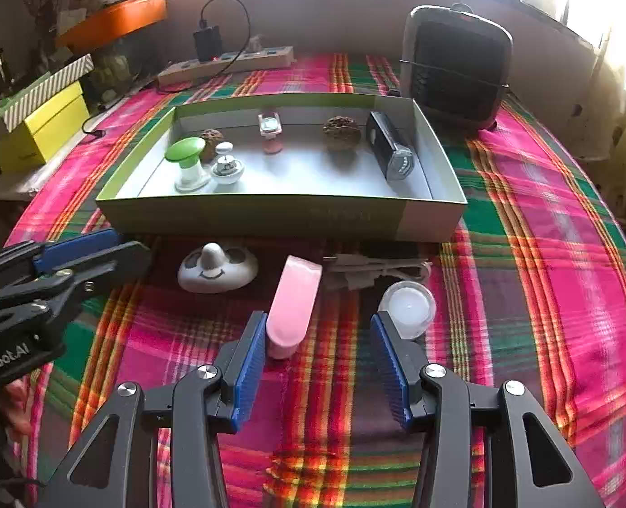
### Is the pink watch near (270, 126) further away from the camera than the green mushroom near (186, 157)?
yes

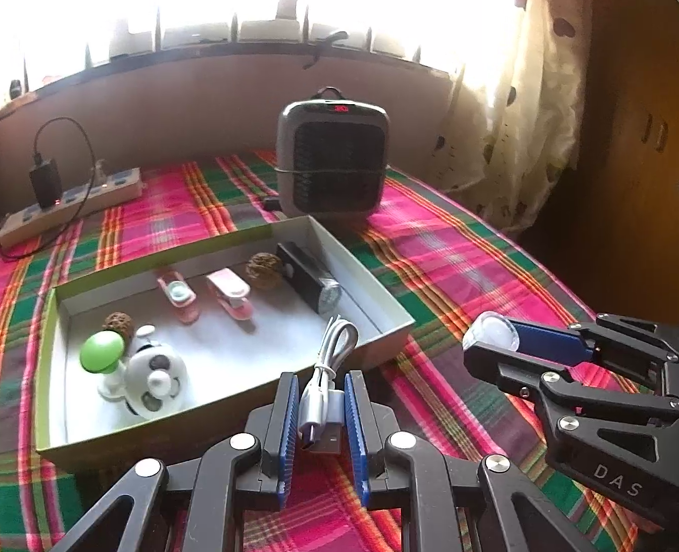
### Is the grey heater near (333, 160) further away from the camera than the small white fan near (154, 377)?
yes

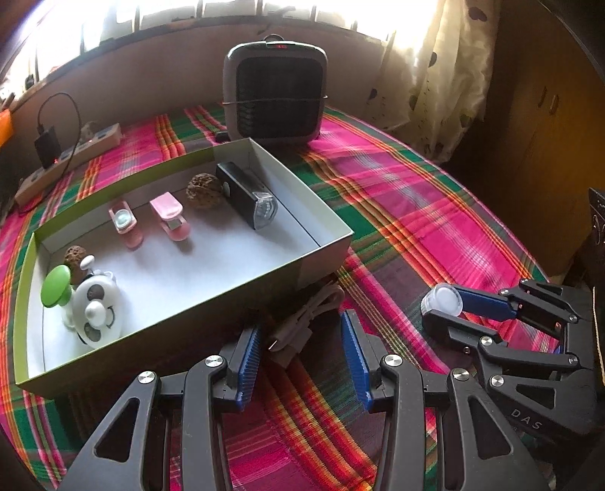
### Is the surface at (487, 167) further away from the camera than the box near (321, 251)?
yes

